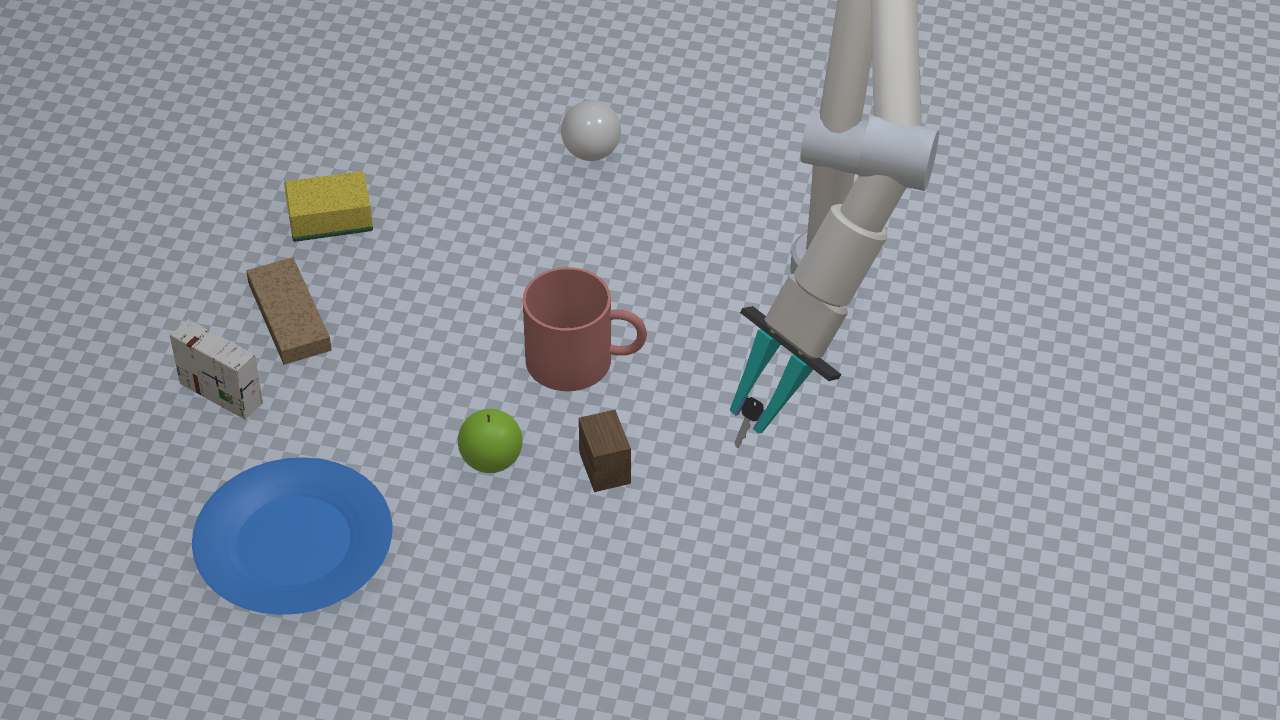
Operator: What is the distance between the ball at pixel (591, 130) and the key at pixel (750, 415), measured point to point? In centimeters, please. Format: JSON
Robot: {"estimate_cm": 50}
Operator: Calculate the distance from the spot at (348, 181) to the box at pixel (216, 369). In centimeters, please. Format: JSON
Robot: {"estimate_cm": 31}
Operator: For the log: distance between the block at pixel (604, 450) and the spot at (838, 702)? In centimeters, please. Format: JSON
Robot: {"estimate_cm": 33}
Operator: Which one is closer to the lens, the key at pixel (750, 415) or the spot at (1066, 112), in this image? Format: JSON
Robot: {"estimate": "key at pixel (750, 415)"}
